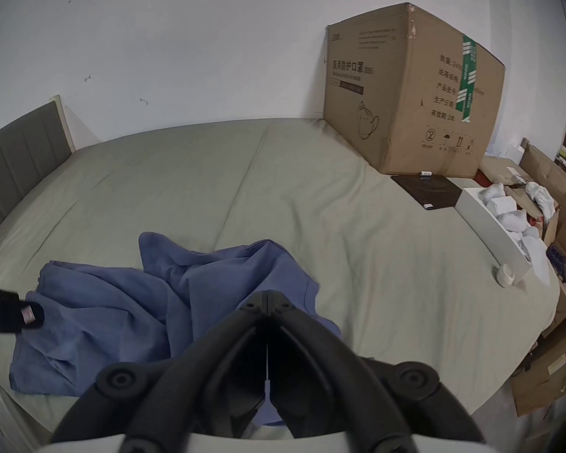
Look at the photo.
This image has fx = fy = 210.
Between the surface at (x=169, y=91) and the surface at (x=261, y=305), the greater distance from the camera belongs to the surface at (x=169, y=91).
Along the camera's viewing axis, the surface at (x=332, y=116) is 34.2 inches out.
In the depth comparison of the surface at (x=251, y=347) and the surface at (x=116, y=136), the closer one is the surface at (x=251, y=347).
